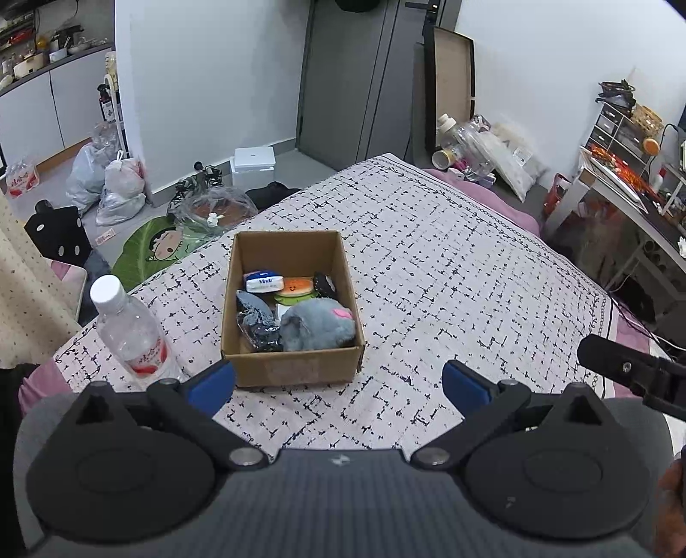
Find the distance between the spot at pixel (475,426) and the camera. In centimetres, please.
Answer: 6.9 centimetres
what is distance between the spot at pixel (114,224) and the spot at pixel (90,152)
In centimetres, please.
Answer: 38.7 centimetres
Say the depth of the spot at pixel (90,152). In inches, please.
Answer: 41.1 inches
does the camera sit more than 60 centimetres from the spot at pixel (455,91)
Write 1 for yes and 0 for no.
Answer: 1
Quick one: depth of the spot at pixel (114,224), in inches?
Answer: 45.4 inches
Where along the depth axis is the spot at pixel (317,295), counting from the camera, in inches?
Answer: 17.8 inches
